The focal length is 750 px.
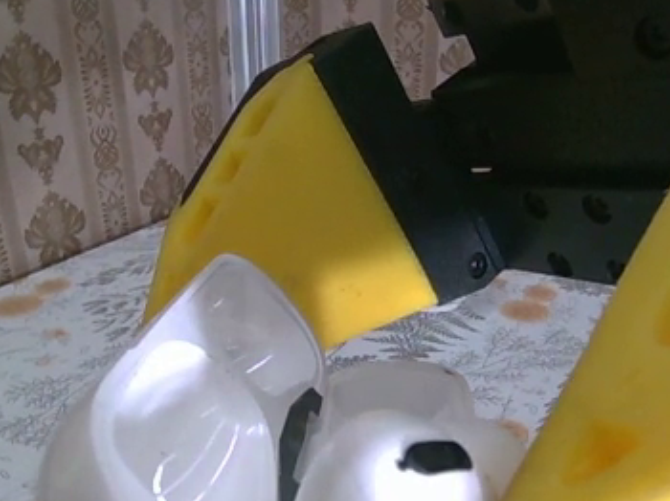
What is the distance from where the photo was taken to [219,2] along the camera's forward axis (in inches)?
33.16

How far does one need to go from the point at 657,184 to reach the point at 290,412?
0.264 feet

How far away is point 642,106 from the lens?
0.393 ft

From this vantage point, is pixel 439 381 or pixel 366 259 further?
pixel 366 259

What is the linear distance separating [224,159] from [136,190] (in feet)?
2.188

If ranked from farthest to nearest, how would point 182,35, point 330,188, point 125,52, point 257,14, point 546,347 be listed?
point 257,14 > point 182,35 > point 125,52 > point 546,347 > point 330,188

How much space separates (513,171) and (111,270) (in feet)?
1.890

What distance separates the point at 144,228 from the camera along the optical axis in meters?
0.805

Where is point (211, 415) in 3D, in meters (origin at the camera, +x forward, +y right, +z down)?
(0.068, -0.011, 0.015)

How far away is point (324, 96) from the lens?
0.143m

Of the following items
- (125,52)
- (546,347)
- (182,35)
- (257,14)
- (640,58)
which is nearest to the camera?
(640,58)

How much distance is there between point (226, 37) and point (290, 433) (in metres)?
0.837

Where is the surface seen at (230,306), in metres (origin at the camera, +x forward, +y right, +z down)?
(0.093, -0.013, 0.007)

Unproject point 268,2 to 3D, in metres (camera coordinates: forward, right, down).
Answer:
(0.857, -0.072, -0.272)

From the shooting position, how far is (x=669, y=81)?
0.113m

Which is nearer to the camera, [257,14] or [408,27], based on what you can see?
[408,27]

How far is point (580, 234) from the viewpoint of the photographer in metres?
0.143

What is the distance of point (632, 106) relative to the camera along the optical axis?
122mm

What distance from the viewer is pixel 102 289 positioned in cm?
63.9

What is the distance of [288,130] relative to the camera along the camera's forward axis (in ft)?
0.456

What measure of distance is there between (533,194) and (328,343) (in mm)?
51

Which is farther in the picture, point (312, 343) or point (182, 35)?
point (182, 35)

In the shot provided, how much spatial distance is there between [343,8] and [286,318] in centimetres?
76.8
